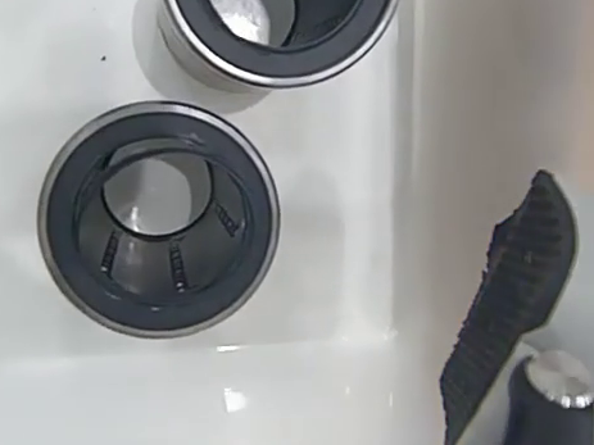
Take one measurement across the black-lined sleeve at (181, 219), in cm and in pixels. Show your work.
Physical size ~ 5.3 cm
Endpoints: (37, 219), (279, 219)
Apparent size = 279 - 37 = 242 px
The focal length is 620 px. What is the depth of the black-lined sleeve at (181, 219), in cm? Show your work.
Depth = focal length * physical size / apparent size = 620 * 5.3 / 242 = 13.6 cm
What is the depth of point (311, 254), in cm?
21.2
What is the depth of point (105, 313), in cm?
13.8
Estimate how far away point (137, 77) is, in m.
0.197
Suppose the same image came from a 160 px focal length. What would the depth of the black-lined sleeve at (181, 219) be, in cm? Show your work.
Depth = focal length * physical size / apparent size = 160 * 5.3 / 242 = 3.5 cm
